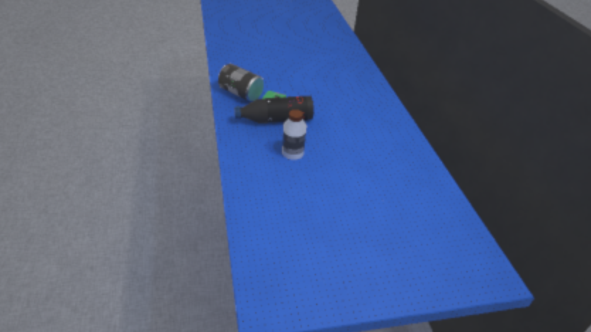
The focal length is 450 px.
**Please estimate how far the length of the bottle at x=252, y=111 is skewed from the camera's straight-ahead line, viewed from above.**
75°

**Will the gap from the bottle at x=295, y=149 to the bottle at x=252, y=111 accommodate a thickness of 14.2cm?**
Nope

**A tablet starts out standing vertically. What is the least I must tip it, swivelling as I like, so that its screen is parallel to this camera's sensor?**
42°

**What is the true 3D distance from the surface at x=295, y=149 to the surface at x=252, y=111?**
16.2cm

